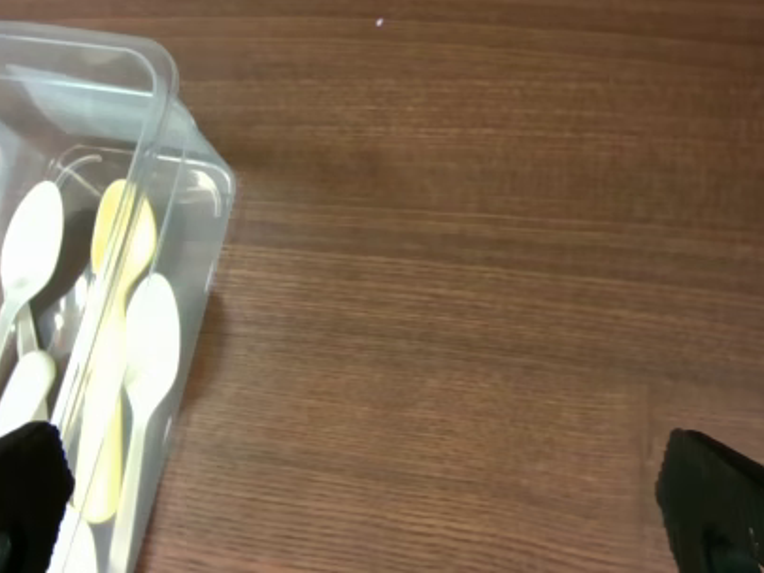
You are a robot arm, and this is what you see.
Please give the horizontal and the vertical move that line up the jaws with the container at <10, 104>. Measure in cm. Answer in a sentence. Aligning the claw with the container at <10, 104> in the tool frame takes 17.3 cm to the left and 0.4 cm up.
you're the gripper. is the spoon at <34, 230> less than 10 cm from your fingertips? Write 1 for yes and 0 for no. 0
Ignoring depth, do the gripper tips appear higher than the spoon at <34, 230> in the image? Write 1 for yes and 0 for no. 0.
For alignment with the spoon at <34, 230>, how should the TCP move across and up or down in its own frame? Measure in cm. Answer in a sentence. Move the gripper 16.5 cm to the left and 5.5 cm down.
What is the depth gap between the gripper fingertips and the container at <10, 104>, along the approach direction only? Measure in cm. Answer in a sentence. The remaining forward travel before the fingers are even with the container at <10, 104> is 22.2 cm.
